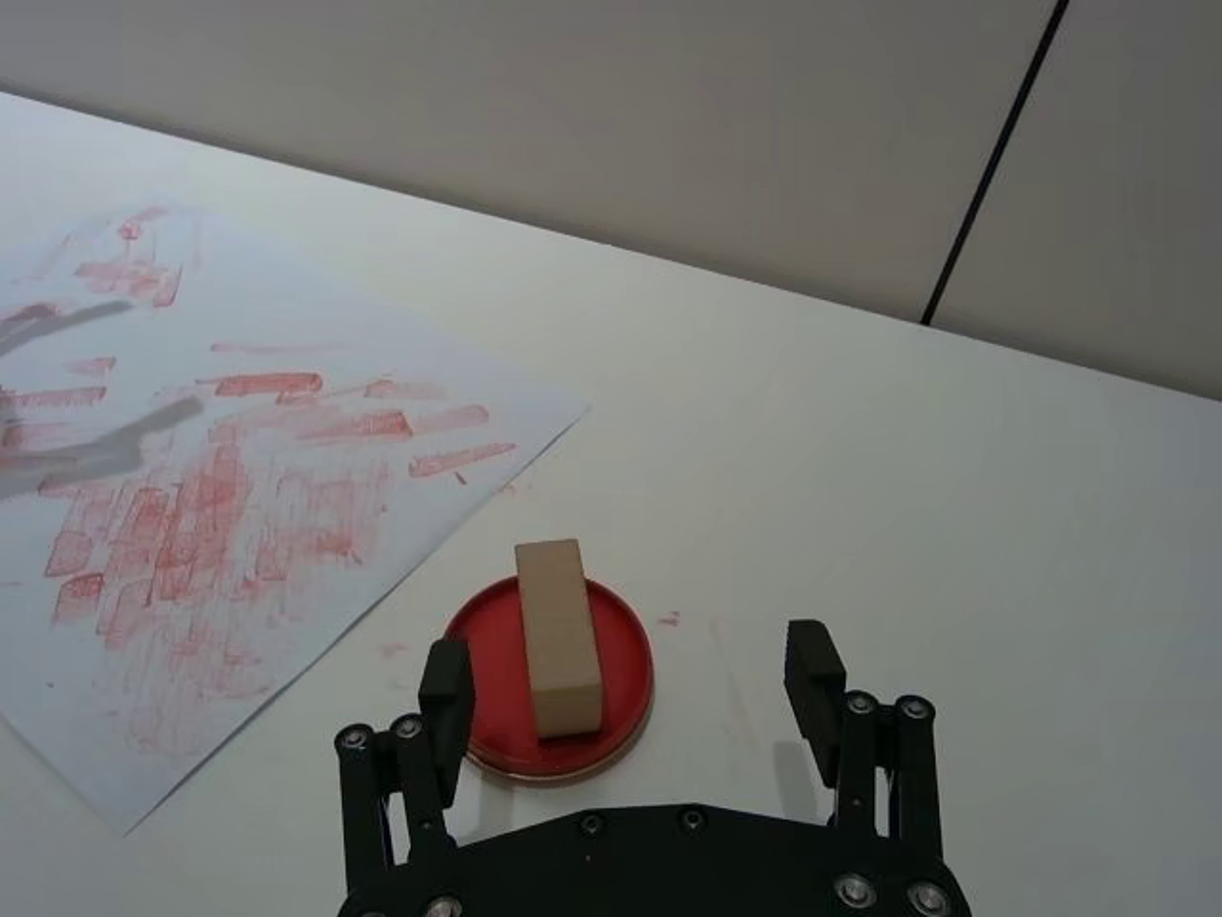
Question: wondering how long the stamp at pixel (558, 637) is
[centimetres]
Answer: I make the stamp at pixel (558, 637) about 5.5 cm.

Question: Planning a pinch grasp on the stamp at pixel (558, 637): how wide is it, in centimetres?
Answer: Best guess: 1.8 cm.

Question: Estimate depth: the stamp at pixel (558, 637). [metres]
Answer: Roughly 0.201 m.

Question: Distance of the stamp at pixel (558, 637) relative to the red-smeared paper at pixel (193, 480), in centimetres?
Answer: Looks like 15.8 cm.

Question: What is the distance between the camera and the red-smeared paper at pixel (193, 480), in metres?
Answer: Estimated at 0.269 m.

